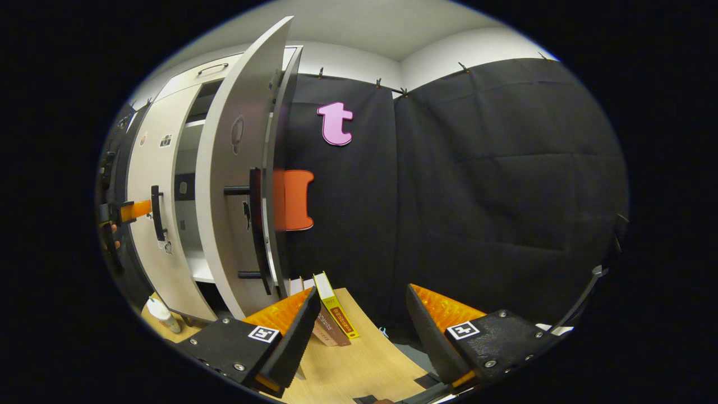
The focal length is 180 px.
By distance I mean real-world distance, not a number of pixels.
d(the spot at pixel <404, 246>, the spot at pixel <324, 161>) = 30 inches
nearest to cam (the spot at pixel <404, 246>|the spot at pixel <324, 161>) = the spot at pixel <324, 161>
the spot at pixel <485, 224> depth (from camera) = 27 inches
point-to-point distance the spot at pixel <321, 243>–the spot at pixel <485, 224> = 33 inches
3D dist the spot at pixel <363, 200> to the spot at pixel <436, 85> = 40 inches
sensor-to-spot at pixel <408, 262> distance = 43 inches
camera range to the spot at pixel <321, 243> = 37 inches
viewer distance to the spot at pixel <436, 85> = 33 inches
